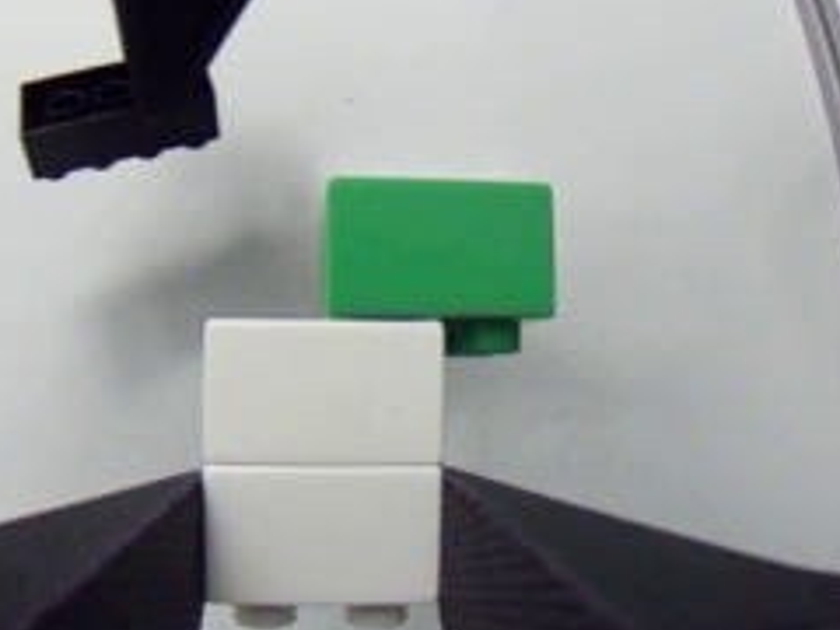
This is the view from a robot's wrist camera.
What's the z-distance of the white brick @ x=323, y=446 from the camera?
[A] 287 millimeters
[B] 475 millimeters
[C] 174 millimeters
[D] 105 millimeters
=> D
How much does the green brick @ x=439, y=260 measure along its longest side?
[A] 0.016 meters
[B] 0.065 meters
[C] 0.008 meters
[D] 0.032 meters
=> D
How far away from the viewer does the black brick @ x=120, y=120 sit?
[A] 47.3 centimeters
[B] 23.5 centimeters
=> B
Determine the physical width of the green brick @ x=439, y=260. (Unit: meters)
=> 0.020 meters
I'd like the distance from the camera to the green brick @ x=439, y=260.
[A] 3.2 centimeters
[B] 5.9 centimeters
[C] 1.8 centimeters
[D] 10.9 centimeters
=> D
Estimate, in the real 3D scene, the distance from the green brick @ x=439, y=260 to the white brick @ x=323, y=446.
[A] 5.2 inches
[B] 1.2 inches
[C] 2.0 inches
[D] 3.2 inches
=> B
